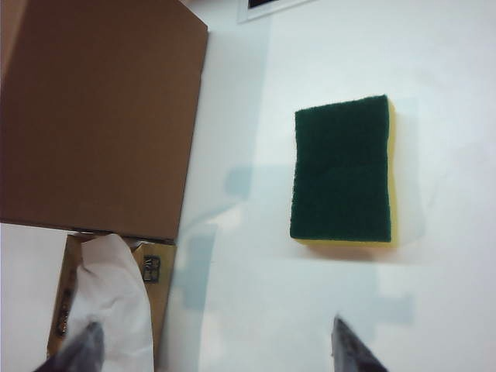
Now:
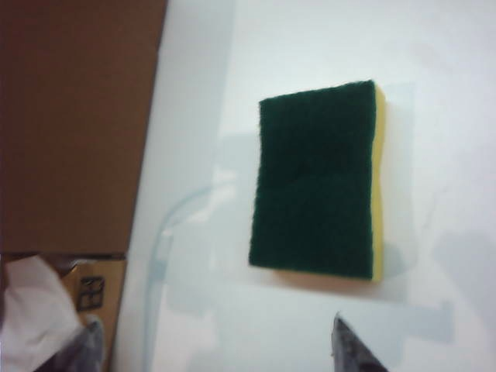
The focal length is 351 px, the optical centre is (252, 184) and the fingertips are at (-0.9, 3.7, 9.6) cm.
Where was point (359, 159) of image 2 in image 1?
[377, 153]
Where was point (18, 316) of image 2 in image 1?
[91, 286]
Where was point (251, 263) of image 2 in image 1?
[291, 236]
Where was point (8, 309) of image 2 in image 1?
[80, 282]
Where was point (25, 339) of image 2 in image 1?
[98, 303]
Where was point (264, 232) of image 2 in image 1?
[301, 211]
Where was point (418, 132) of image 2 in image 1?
[422, 135]
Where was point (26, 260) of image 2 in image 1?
[103, 237]
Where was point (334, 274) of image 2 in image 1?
[360, 240]
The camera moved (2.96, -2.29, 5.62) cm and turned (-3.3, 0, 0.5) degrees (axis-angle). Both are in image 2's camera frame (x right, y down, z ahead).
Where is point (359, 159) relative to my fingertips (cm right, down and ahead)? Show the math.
In image 1: (377, 153)
Lens distortion: small
With the camera's turn undone = (377, 153) rotated by (3.3, 0, -0.5) degrees = (377, 131)
Shift in y = 131 - 159 = -28 px
Pixels from centre = 131 - 184 = -53 px
Depth = (focal length × move down - pixels from centre × move ahead) / shift = (351 × (-2.29) - (-53) × 5.62) / (-28) = (-803.79 - (-297.86)) / (-28) = -505.93 / (-28) = 18.1 cm
Right of the camera = (x - centre x) × depth / focal length = (359 - 252) × 18.1 / 351 = 5.5 cm
Down from the camera = (y - centre y) × depth / focal length = (159 - 184) × 18.1 / 351 = -1.3 cm
From the fingertips = (right, down, depth) - fingertips = (5.5, -1.3, 18.1) - (-0.9, 3.7, 9.6) = (6.4, -5.0, 8.5) cm
Between the fingers? no
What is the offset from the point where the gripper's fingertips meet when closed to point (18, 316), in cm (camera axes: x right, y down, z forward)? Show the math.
In image 1: (91, 286)
Lens distortion: small
With the camera's turn undone = (91, 286) rotated by (3.3, 0, -0.5) degrees = (94, 266)
Shift in x = 94 - 18 = 76 px
Pixels from centre = 94 - 252 = -158 px
Depth = (focal length × move right - pixels from centre × move ahead) / shift = (351 × 2.96 - (-158) × 5.62) / 76 = (1038.96 - (-887.96)) / 76 = 1926.92 / 76 = 25.4 cm
Right of the camera = (x - centre x) × depth / focal length = (18 - 252) × 25.4 / 351 = -16.9 cm
Down from the camera = (y - centre y) × depth / focal length = (316 - 184) × 25.4 / 351 = 9.6 cm
From the fingertips = (right, down, depth) - fingertips = (-16.9, 9.6, 25.4) - (-0.9, 3.7, 9.6) = (-16.0, 5.9, 15.8) cm
Between the fingers? no
